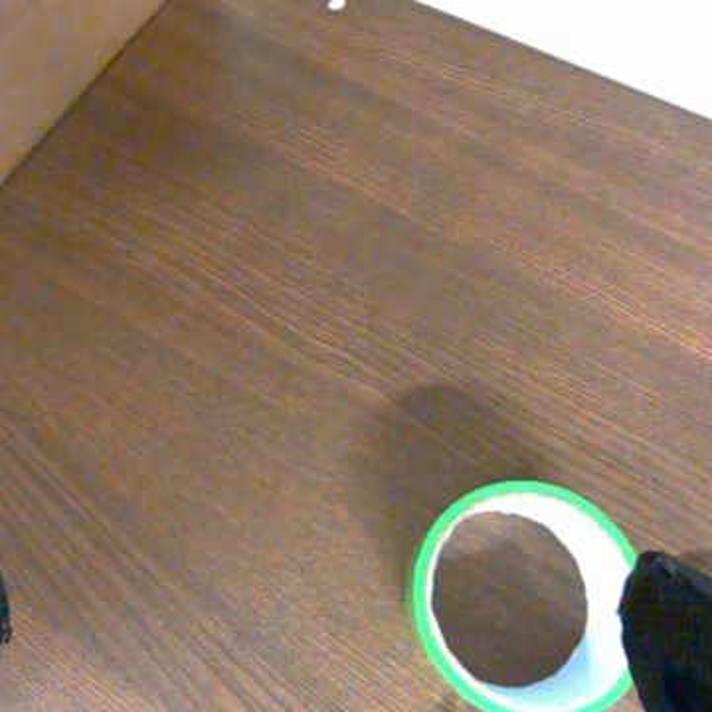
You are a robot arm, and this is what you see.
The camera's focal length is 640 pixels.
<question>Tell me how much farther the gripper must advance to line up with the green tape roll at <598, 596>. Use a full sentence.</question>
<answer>Along the gripper's pointing direction, the green tape roll at <598, 596> lies ahead of the fingertips by 13.8 centimeters.</answer>
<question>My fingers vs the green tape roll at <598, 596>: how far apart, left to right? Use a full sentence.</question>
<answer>Seen from the wrist camera, the green tape roll at <598, 596> is offset from the fingertips by 12.5 centimeters to the right.</answer>
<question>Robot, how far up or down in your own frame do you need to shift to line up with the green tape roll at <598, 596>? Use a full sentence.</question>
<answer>In the wrist camera image, the vertical offset of the green tape roll at <598, 596> from the gripper's pointing line is 14.8 centimeters down.</answer>
